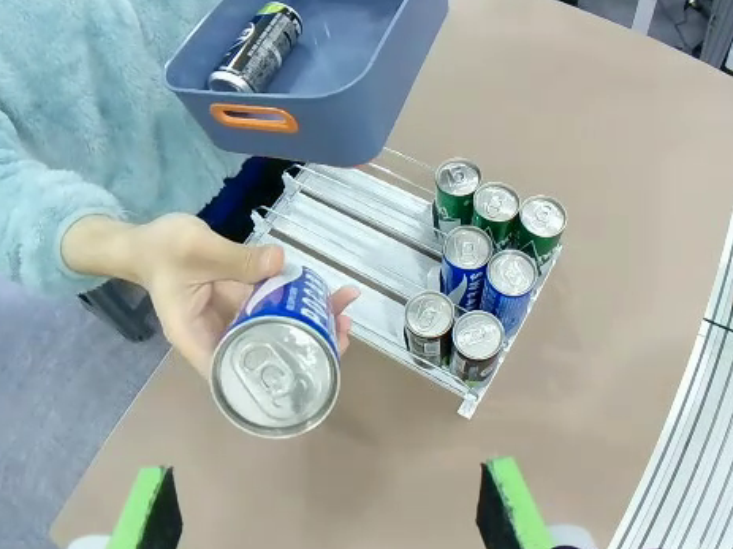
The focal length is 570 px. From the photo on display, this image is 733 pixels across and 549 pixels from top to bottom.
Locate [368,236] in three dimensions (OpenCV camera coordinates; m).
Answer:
(0.002, -0.051, 0.758)

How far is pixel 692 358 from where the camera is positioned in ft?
2.52

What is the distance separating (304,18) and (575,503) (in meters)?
0.63

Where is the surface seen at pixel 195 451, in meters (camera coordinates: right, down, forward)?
(-0.209, 0.218, 0.655)

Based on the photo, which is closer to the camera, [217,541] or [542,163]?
[217,541]

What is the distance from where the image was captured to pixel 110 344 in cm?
173.1

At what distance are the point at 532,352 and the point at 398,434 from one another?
0.629 ft

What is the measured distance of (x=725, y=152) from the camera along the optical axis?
2.535 ft

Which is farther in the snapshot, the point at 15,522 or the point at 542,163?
the point at 15,522

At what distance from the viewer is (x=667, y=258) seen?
70.7 cm

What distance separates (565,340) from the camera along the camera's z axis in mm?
674

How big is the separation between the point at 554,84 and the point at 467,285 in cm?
44.9

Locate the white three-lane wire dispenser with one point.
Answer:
(336, 228)

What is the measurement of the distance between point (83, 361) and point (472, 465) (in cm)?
152.5

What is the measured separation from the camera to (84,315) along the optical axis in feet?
5.88

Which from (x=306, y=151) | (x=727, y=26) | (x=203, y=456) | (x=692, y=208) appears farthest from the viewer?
(x=727, y=26)

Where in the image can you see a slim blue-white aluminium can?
[277, 363]

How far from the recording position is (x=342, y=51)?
561mm

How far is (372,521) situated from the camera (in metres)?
0.60
